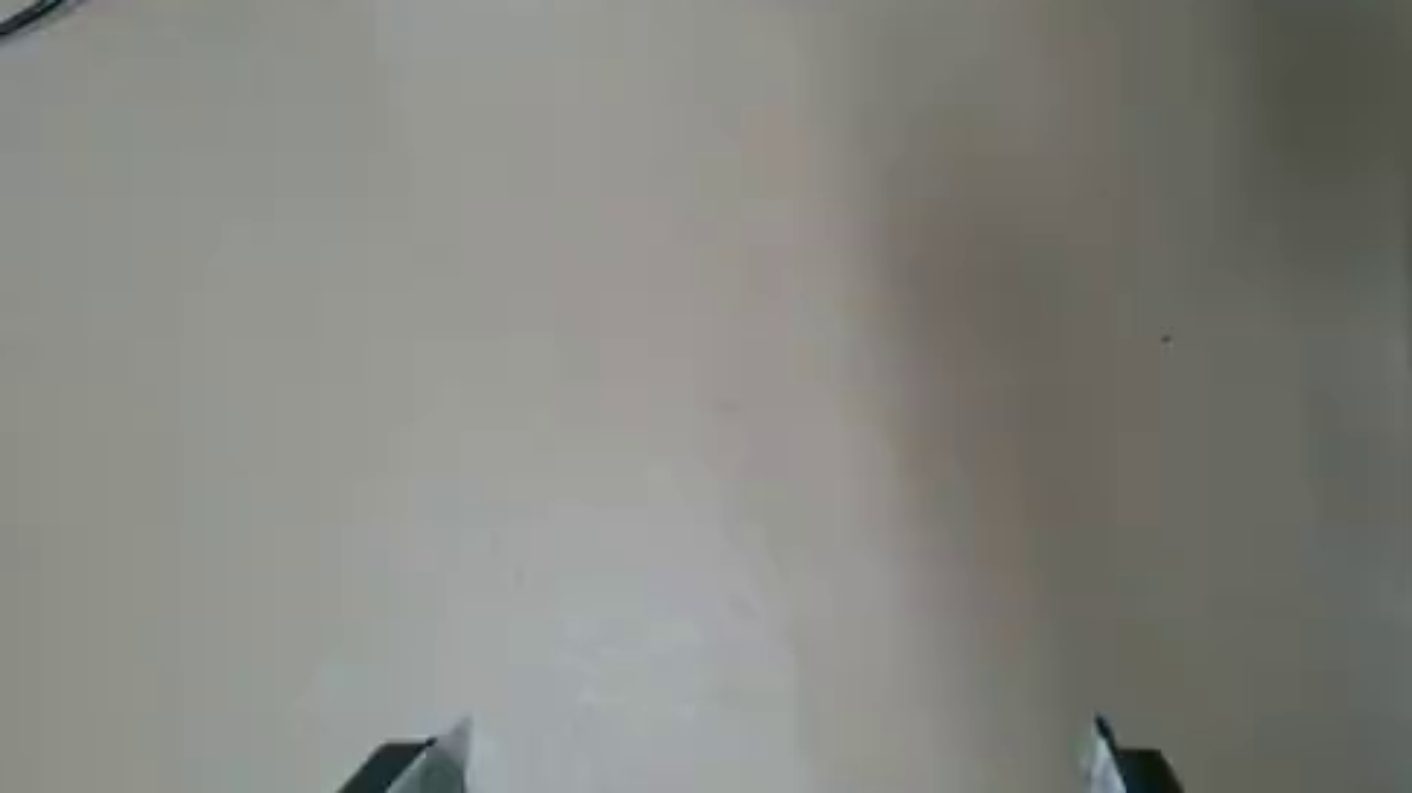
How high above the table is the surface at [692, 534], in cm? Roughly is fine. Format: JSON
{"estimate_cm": 0}
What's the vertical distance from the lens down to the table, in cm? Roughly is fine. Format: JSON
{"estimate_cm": 50}
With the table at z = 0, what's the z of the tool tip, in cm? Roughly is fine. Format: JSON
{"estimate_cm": 34}
